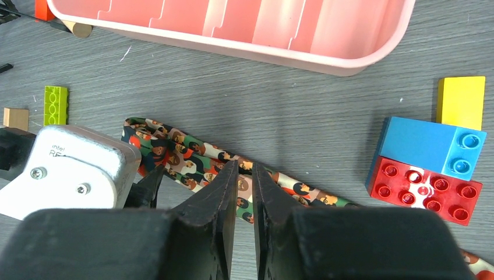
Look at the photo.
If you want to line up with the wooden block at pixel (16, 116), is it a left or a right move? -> left
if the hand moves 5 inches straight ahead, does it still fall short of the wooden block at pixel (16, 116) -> Yes.
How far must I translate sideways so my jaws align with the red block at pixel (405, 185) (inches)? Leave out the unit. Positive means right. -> 4.6
